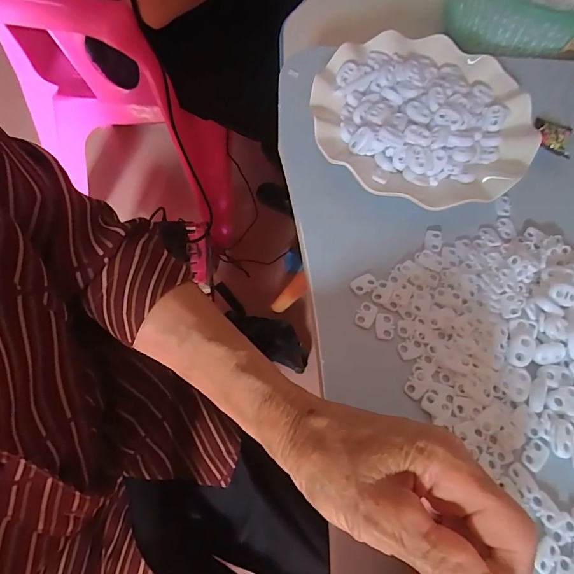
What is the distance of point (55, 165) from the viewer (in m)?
0.263

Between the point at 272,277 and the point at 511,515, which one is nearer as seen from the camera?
the point at 511,515

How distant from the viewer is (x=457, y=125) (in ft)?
1.002

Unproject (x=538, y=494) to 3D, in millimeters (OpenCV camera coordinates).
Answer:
(145, 119, 228)

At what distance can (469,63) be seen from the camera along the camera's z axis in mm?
350

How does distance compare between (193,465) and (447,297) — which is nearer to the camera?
(447,297)

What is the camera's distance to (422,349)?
0.859ft

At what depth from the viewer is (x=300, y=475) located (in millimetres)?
184

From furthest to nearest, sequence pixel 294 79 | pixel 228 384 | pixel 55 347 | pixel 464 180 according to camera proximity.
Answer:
pixel 294 79, pixel 464 180, pixel 55 347, pixel 228 384

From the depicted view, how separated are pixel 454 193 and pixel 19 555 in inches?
15.15

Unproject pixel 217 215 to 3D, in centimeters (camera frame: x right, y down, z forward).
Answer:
(-18.5, -19.0, 105.6)

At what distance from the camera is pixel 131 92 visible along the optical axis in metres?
0.742

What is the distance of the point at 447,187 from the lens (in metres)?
0.307

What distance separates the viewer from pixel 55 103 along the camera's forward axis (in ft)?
2.760

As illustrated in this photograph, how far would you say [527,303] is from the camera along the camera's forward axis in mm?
271

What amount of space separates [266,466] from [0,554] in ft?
0.714

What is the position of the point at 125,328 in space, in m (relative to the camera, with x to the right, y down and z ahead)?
(-0.109, 0.028, 0.269)

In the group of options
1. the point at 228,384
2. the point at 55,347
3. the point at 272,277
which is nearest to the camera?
the point at 228,384

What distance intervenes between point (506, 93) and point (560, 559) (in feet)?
1.085

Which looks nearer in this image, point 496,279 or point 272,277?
point 496,279

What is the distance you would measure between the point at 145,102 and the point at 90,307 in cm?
60.4

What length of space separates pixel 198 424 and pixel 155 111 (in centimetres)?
62.1

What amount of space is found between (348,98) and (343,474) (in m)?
0.286
